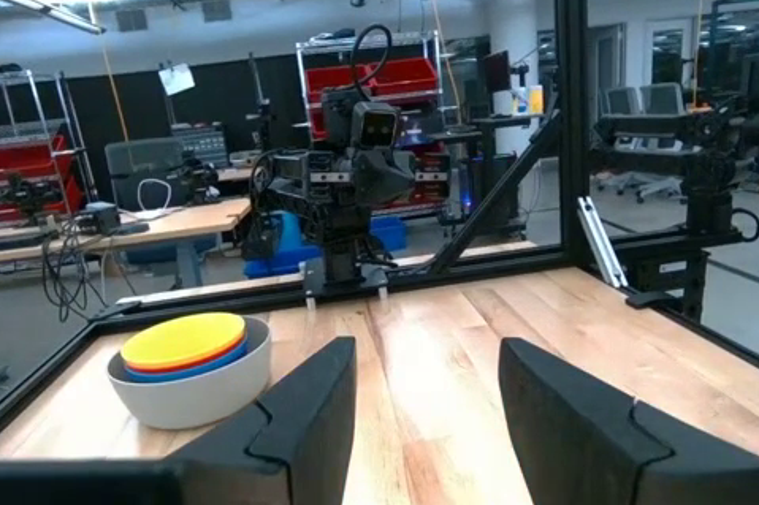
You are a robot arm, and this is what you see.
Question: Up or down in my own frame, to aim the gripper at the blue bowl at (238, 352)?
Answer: down

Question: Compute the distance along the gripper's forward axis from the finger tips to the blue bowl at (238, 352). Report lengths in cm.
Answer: about 35.3 cm

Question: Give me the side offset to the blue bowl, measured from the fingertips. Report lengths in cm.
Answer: 15.6 cm to the left

